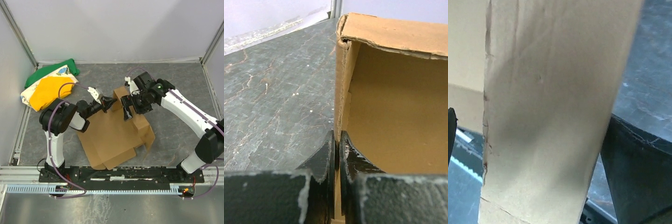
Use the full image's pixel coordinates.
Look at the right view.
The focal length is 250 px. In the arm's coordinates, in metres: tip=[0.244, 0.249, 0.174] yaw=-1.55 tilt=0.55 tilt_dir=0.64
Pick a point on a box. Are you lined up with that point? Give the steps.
Box: pixel (553, 62)
Going straight down, the gripper lands at: (524, 115)
Gap right in the picture ~ 0.021 m
Gap up in the picture ~ 0.044 m
Picture right, in the arm's axes = (cos(yaw), sin(yaw)) = (cos(-1.55), sin(-1.55)) = (0.021, -1.000)
Picture up, in the arm's axes = (-sin(yaw), cos(yaw)) = (1.000, 0.021)
Move = gap right * picture right + gap up * picture up = 0.021 * (0.021, -1.000) + 0.044 * (1.000, 0.021) = (0.044, -0.020) m
Target = tip + move = (0.244, 0.249) + (0.044, -0.020) = (0.288, 0.229) m
Distance to move = sqrt(0.044**2 + (-0.020)**2) = 0.048 m
Lined up (within 0.02 m)? 0.048 >= 0.02, so no
